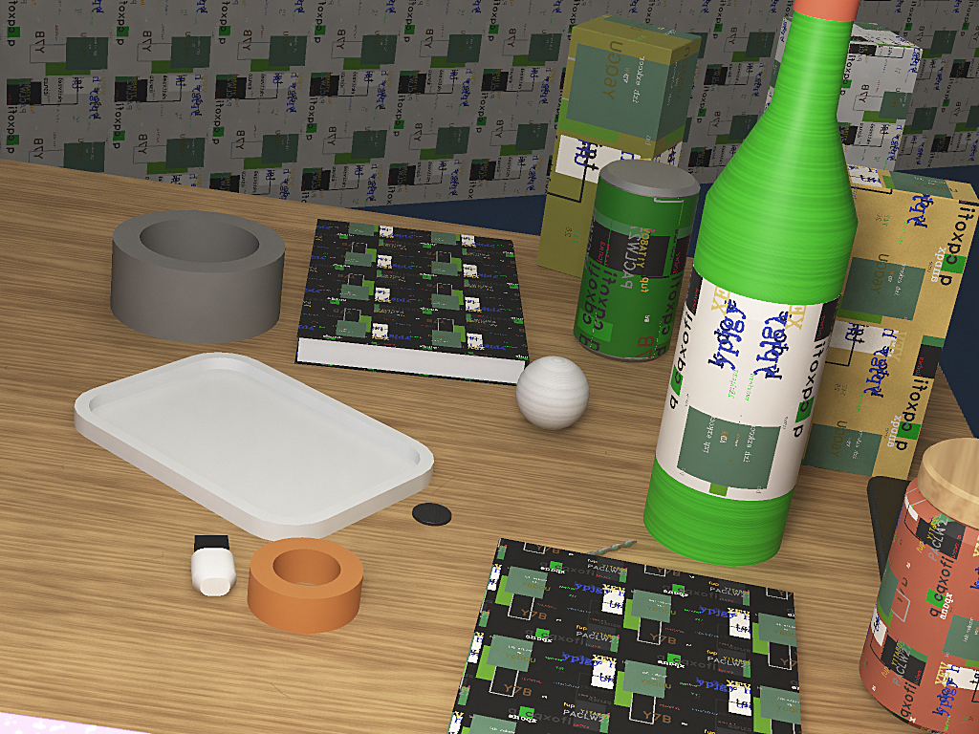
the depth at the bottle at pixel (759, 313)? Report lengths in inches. 31.0in
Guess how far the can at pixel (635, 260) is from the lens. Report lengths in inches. 40.7in
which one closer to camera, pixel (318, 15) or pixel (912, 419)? pixel (912, 419)
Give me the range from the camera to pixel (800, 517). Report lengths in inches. 35.7in
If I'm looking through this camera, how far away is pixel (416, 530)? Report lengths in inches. 33.0in
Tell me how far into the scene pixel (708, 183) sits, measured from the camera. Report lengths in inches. 183.0in
